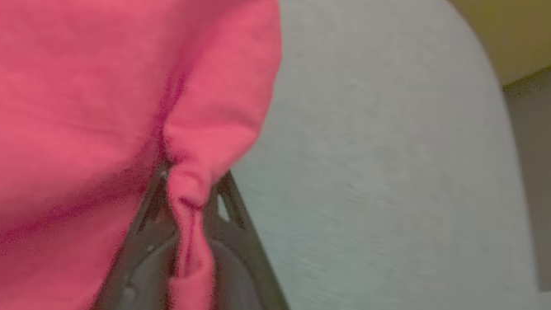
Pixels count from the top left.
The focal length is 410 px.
Of the surface at (460, 92) and the surface at (334, 255), the one with the larger depth is the surface at (460, 92).
Relative to the camera, the surface at (415, 183) sits at a depth of 10 in.
In this image, the depth of the surface at (359, 250) is roughly 8 in.
